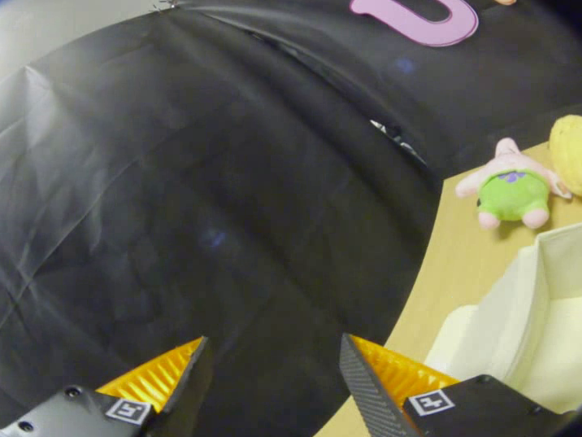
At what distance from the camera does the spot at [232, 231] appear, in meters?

About 0.493 meters

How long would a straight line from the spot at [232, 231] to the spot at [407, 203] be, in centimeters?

About 46.9 centimeters

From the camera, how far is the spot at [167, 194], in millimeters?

About 471 millimeters

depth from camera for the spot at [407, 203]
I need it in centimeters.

About 67.5 centimeters

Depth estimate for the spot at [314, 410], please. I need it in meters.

About 0.400 meters

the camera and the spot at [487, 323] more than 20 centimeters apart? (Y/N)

Y

